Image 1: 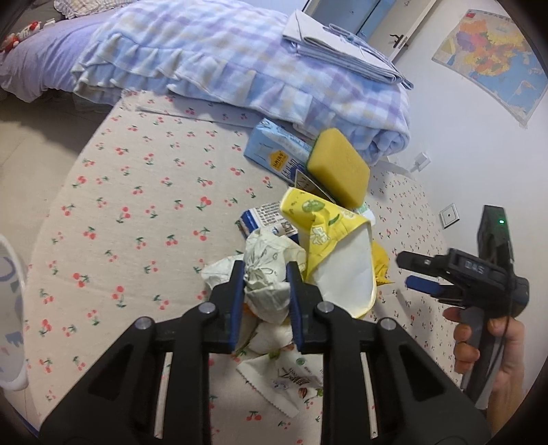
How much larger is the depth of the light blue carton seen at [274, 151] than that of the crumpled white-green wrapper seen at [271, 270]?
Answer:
14.9 cm
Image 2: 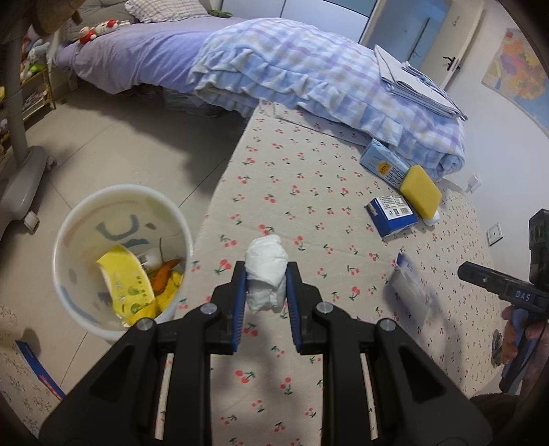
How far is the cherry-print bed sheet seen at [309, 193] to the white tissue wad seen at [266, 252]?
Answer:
18.9 cm
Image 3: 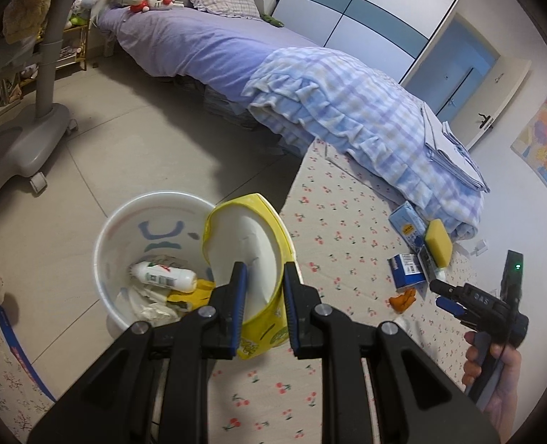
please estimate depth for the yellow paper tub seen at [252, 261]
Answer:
12.8 cm
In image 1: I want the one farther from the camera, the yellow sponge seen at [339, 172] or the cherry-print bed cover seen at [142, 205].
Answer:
the yellow sponge
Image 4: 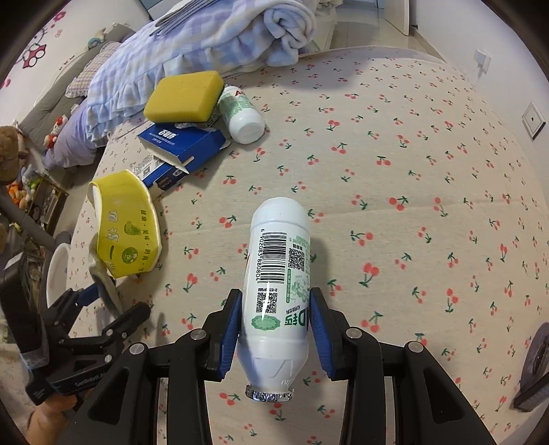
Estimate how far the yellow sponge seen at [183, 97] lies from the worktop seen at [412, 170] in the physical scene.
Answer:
24.1 cm
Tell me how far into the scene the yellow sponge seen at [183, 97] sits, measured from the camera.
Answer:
17.0 cm
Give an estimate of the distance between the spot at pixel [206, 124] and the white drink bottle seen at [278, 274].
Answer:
19.2 cm
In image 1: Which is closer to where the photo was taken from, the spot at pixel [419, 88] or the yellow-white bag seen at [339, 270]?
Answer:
the yellow-white bag seen at [339, 270]
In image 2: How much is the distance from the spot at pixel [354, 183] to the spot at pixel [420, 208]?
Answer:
13.2 cm
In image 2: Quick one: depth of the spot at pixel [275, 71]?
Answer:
37.0 cm
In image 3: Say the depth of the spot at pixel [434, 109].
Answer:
269.7 cm
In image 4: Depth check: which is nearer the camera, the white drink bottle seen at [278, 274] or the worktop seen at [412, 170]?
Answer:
the white drink bottle
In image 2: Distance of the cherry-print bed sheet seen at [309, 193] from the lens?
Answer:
28.7 cm
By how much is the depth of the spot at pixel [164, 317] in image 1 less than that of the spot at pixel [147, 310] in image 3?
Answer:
15.5 cm
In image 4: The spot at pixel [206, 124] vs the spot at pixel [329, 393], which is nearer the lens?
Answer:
the spot at pixel [329, 393]
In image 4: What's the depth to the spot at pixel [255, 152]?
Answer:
20.8 cm
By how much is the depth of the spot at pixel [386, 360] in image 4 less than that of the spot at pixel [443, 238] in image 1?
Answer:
37.4 cm
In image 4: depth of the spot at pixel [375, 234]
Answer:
15.3 cm
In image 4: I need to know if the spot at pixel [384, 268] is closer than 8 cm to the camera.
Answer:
no
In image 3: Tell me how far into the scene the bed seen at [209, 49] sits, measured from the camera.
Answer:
53.5 cm
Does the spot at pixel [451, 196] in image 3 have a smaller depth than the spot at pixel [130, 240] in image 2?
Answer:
no
